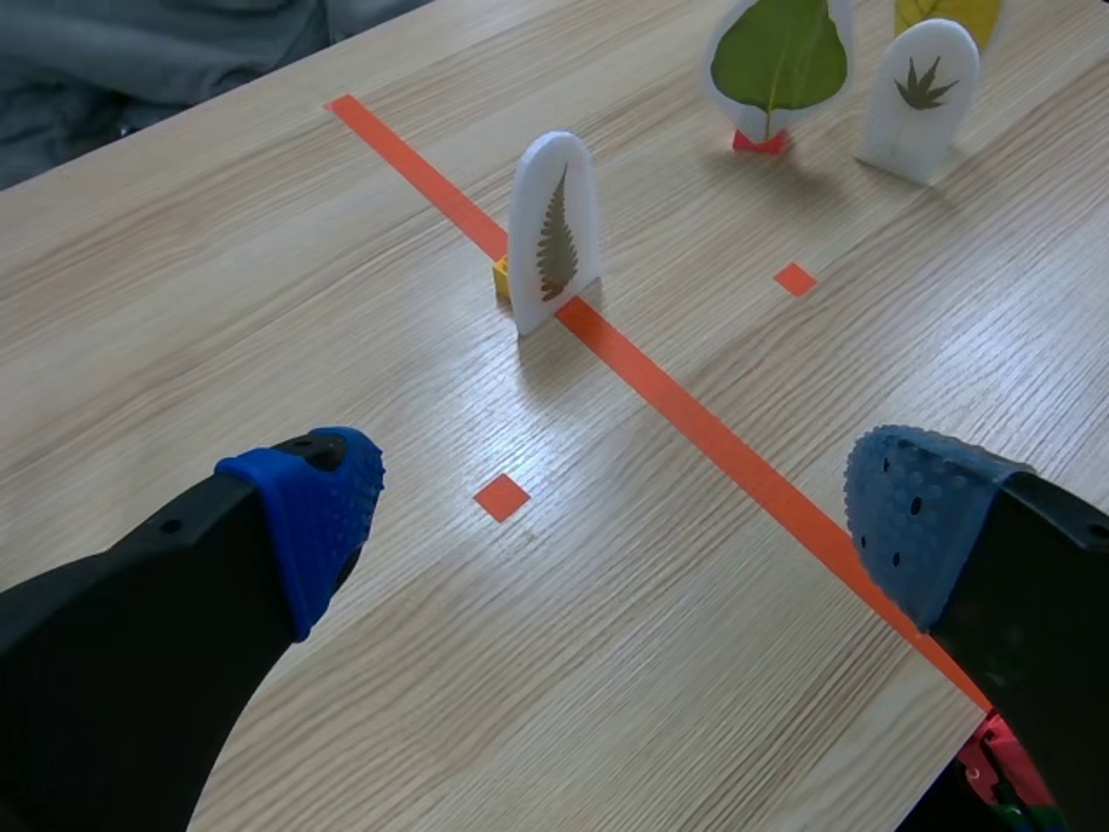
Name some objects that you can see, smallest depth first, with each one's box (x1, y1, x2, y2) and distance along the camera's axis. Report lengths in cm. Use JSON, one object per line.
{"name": "green leaf cutout", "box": [537, 168, 579, 302], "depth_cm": 35.5}
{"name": "green leaf cutout", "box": [710, 0, 847, 132], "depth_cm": 40.1}
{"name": "green leaf cutout", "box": [894, 57, 958, 111], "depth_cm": 40.7}
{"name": "red plastic object", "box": [733, 130, 788, 154], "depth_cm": 44.5}

